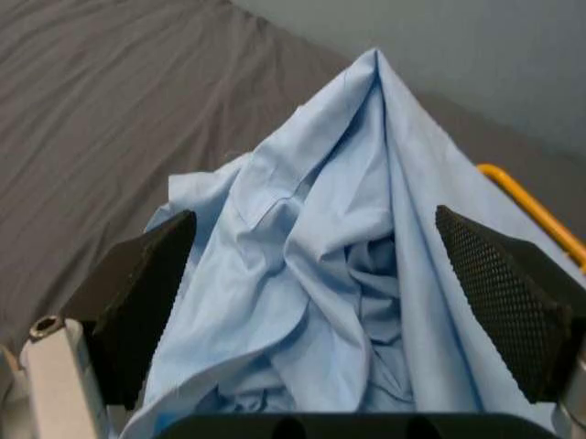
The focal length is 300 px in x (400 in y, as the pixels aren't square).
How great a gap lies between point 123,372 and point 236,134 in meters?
0.373

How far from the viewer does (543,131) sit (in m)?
0.425

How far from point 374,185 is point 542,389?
0.478ft

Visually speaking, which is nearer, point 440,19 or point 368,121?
point 368,121

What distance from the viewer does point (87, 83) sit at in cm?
52.6

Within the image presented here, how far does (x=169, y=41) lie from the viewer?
59.4cm

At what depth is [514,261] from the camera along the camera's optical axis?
0.083 m

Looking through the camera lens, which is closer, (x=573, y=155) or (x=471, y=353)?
(x=471, y=353)

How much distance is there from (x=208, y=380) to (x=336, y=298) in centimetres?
9.8

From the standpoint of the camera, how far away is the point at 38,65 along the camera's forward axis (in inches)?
22.23

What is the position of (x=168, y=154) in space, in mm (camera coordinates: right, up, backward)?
(-172, 71, -420)

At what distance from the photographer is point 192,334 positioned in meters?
0.219

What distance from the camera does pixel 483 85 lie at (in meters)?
0.449

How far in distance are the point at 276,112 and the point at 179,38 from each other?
0.296 m

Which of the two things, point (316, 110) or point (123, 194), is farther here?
point (123, 194)

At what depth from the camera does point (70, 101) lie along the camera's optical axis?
50.1cm

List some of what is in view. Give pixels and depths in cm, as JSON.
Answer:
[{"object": "shirt", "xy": [338, 274], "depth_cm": 20.5}]

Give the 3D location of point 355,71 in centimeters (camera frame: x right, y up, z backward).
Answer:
(4.7, 7.9, -21.0)
